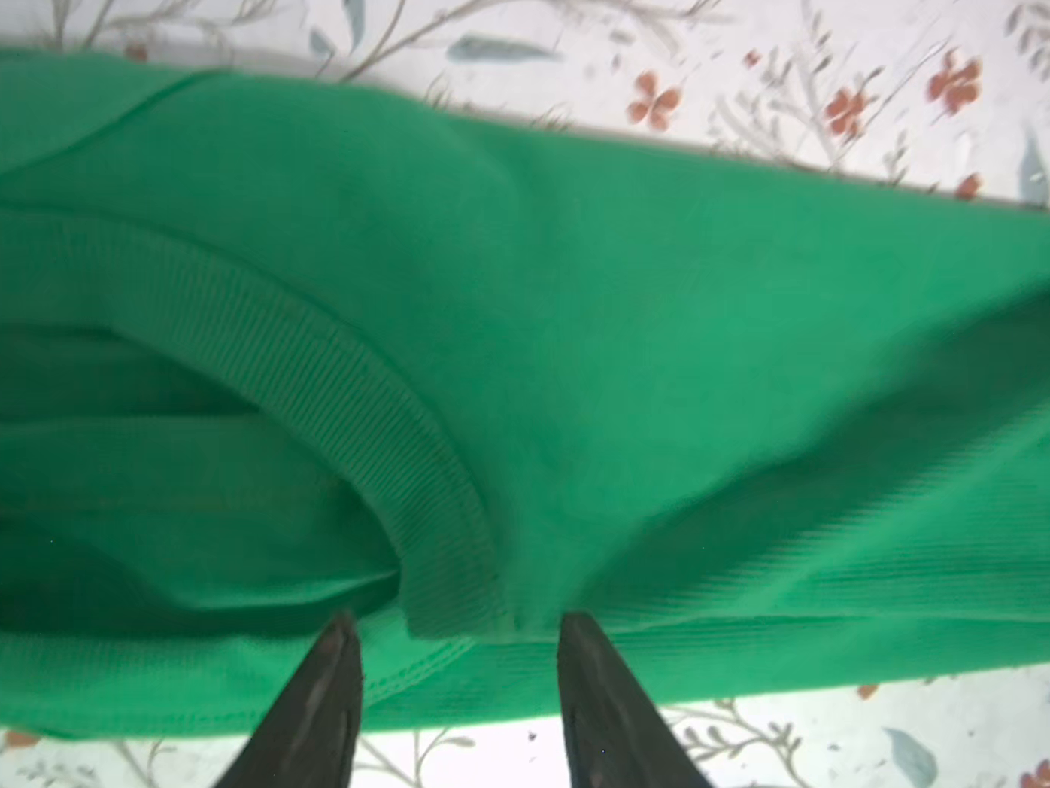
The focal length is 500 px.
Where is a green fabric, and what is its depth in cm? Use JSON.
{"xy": [234, 354], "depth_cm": 11.1}
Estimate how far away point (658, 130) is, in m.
0.136
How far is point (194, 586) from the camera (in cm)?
12.5
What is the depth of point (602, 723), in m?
0.071
